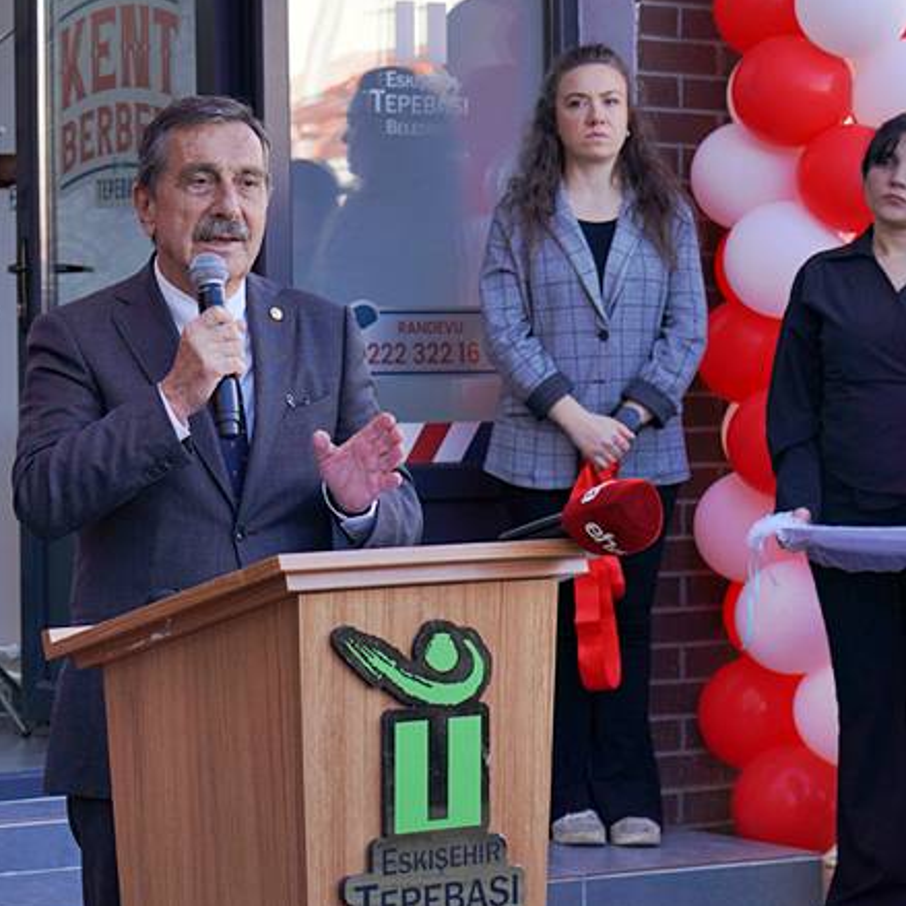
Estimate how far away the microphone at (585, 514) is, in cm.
425.0
